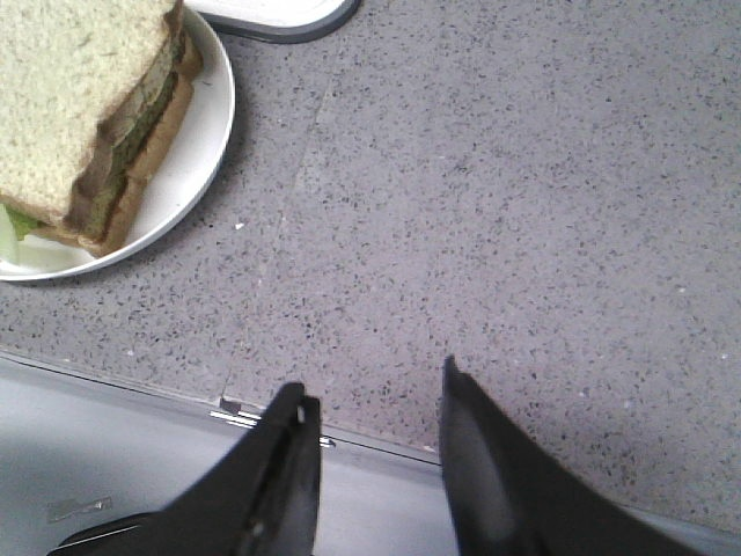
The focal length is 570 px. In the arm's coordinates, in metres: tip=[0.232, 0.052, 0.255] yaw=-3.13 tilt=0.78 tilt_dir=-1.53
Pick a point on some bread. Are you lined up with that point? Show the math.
Bread: pixel (68, 81)
Where the gripper would land if lowered straight down: (391, 474)
Gap right in the picture ≈ -0.147 m
Gap up in the picture ≈ 0.176 m
Picture right, in the arm's axes = (cos(yaw), sin(yaw)) = (cos(-3.13), sin(-3.13)) = (-1.000, -0.012)
Picture up, in the arm's axes = (-sin(yaw), cos(yaw)) = (0.012, -1.000)
Move = gap right × picture right + gap up × picture up = -0.147 × (-1.000, -0.012) + 0.176 × (0.012, -1.000) = (0.149, -0.174) m
Goal = tip + move = (0.232, 0.052) + (0.149, -0.174) = (0.381, -0.122) m
Distance to move = √(0.149² + (-0.174)²) = 0.229 m
Lined up (within 0.02 m)? 0.229 ≥ 0.02, so no
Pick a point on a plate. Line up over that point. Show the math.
Plate: pixel (198, 163)
Where the gripper would land if lowered straight down: (391, 474)
Gap right in the picture ≈ -0.092 m
Gap up in the picture ≈ 0.148 m
Picture right, in the arm's axes = (cos(yaw), sin(yaw)) = (cos(-3.13), sin(-3.13)) = (-1.000, -0.012)
Picture up, in the arm's axes = (-sin(yaw), cos(yaw)) = (0.012, -1.000)
Move = gap right × picture right + gap up × picture up = -0.092 × (-1.000, -0.012) + 0.148 × (0.012, -1.000) = (0.094, -0.147) m
Goal = tip + move = (0.232, 0.052) + (0.094, -0.147) = (0.326, -0.095) m
Distance to move = √(0.094² + (-0.147)²) = 0.174 m
Already lined up (within 0.02 m)? 0.174 ≥ 0.02, so no
